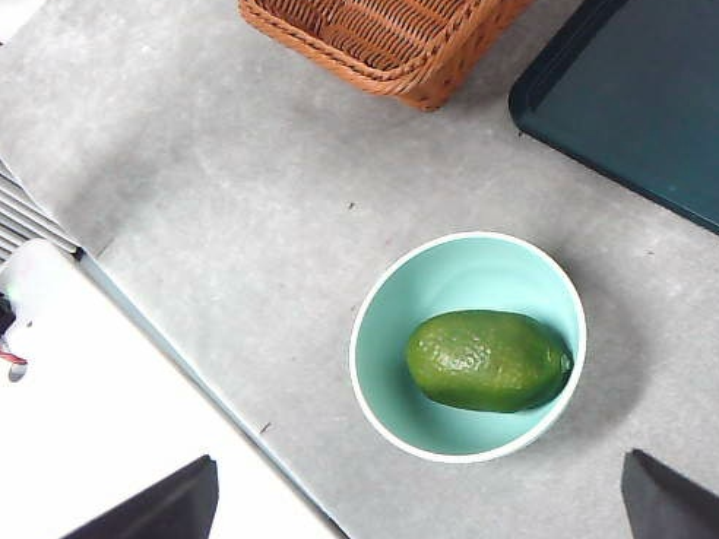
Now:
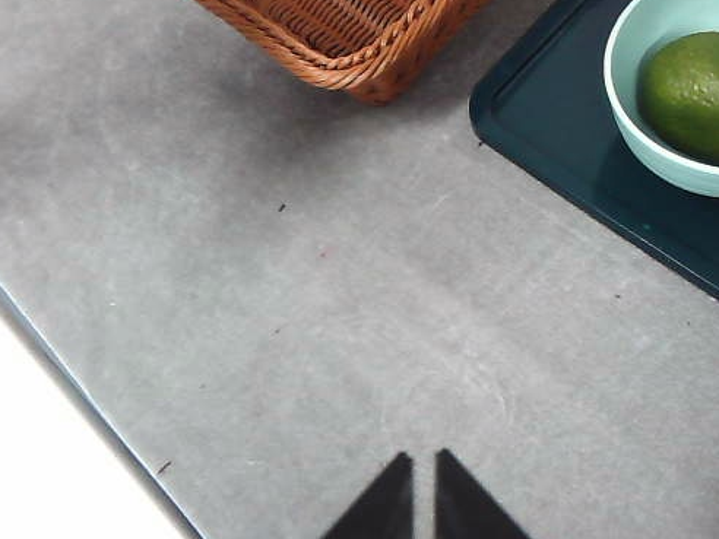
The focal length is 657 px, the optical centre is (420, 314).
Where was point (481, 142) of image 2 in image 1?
[521, 132]
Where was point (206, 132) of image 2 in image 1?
[285, 149]
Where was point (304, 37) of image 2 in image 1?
[363, 59]
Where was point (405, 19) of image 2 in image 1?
[446, 31]
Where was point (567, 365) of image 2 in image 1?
[607, 316]
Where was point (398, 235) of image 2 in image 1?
[452, 219]
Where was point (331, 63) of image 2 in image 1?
[385, 75]
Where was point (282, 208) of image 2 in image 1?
[352, 206]
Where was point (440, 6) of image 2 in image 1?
[475, 17]
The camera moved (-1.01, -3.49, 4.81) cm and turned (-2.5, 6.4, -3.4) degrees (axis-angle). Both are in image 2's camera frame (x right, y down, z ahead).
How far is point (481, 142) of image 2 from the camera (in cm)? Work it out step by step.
Same point in image 1: (521, 132)
Lens distortion: small
Without the rotation = (521, 132) rotated by (2.5, -6.4, 3.4) degrees = (459, 107)
Disparity in y = 107 − 142 = -35 px
Pixels from centre = 107 − 314 = -207 px
Depth = (focal length × move down − pixels from centre × move ahead) / disparity = (657 × (-3.49) − (-207) × 4.81) / (-35) = (-2292.93 − (-995.67)) / (-35) = -1297.26 / (-35) = 37.1 cm
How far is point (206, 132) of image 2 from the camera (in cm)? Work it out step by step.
Same point in image 1: (285, 149)
Lens distortion: small
Without the rotation = (285, 149) rotated by (2.5, -6.4, 3.4) degrees = (216, 102)
Disparity in y = 102 − 132 = -30 px
Pixels from centre = 102 − 314 = -212 px
Depth = (focal length × move down − pixels from centre × move ahead) / disparity = (657 × (-3.49) − (-212) × 4.81) / (-30) = (-2292.93 − (-1019.72)) / (-30) = -1273.21 / (-30) = 42.4 cm
